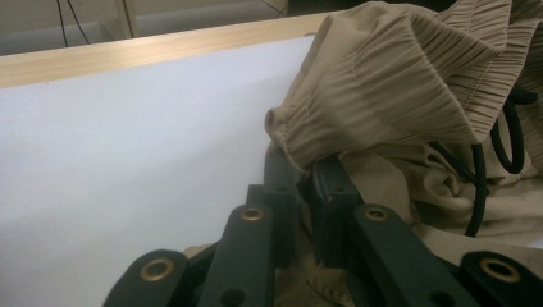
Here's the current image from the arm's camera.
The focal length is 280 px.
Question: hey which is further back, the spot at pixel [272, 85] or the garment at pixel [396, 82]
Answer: Farther: the spot at pixel [272, 85]

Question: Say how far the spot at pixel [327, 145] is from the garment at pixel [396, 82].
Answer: Looks like 3.0cm.

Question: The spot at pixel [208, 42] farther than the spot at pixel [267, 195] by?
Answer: 30.1cm behind.

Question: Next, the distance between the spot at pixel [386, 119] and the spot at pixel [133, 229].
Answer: Looks like 16.1cm.

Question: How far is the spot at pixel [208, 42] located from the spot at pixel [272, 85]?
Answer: It comes to 14.4cm.

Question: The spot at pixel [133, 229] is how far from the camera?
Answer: Looks like 17.5cm.

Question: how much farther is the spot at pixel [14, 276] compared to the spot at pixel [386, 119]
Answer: 5.5cm more distance.

